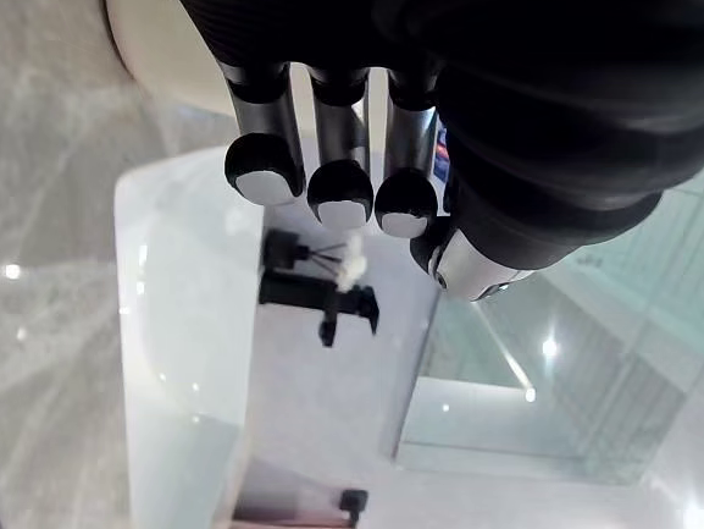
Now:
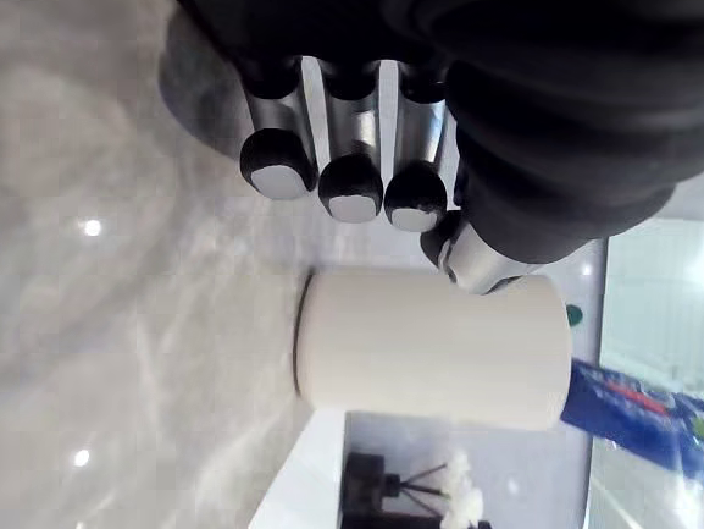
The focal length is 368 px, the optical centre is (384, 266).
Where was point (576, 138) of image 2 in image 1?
on the gripper
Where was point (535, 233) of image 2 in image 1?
on the gripper
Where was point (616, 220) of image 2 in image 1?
on the gripper
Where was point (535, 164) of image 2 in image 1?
on the gripper
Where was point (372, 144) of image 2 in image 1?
on the gripper
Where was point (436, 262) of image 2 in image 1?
on the gripper
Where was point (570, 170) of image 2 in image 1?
on the gripper
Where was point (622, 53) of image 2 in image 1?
on the gripper
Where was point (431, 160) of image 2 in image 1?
on the gripper
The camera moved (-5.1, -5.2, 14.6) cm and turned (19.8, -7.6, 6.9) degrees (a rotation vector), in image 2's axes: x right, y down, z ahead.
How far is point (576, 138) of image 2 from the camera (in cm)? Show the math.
Same point in image 1: it moves with the camera, so can't triangulate
Estimated depth ≈ 5.0 cm
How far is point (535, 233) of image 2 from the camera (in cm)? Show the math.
Same point in image 1: it moves with the camera, so can't triangulate
Estimated depth ≈ 6.8 cm
